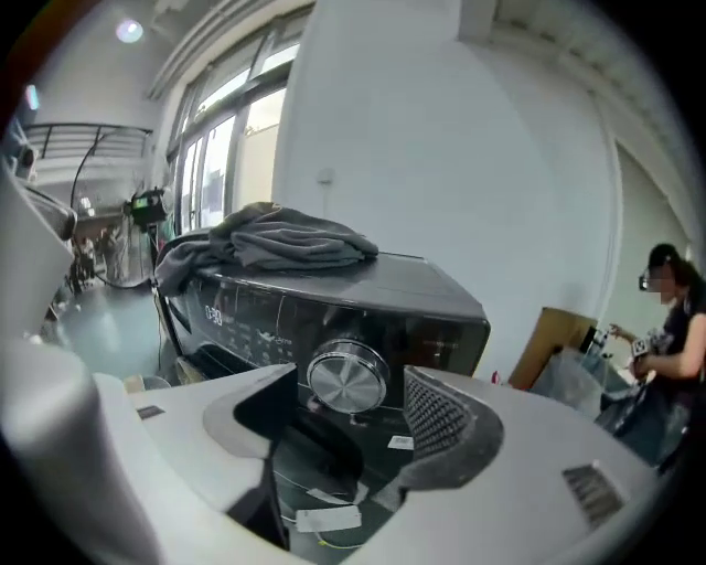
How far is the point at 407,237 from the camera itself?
75.1 cm

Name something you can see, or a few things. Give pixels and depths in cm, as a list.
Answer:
- round brushed-silver dial (349, 377): 10.8 cm

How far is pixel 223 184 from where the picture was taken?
140.5cm

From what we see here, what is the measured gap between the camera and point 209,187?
149.0cm

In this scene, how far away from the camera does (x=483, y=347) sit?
0.334ft

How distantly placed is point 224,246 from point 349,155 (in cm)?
82.6

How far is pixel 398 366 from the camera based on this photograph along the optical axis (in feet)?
0.379

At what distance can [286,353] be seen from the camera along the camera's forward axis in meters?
0.139

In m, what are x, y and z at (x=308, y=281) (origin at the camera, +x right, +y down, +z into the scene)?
(-0.041, -0.002, 0.156)

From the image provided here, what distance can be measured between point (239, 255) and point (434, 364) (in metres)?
0.229

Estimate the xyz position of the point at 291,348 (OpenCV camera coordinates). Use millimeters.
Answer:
(-52, 56, 136)

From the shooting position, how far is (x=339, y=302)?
0.120 m

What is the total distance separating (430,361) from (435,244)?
28.91 inches

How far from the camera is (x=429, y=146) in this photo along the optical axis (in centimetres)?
60.3

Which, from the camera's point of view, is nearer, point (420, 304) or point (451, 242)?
point (420, 304)

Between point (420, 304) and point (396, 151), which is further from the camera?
point (396, 151)

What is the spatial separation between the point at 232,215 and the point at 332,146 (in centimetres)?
83.6

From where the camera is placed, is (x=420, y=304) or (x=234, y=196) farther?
(x=234, y=196)
